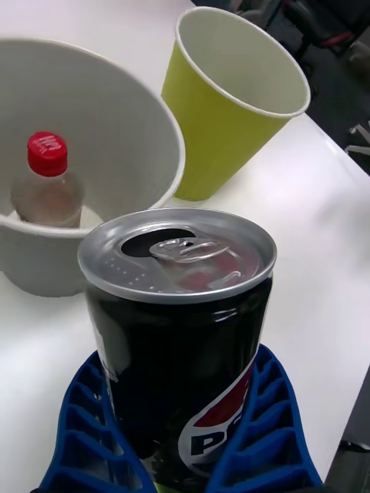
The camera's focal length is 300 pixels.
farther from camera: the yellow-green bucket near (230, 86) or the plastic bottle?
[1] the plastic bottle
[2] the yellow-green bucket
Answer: 2
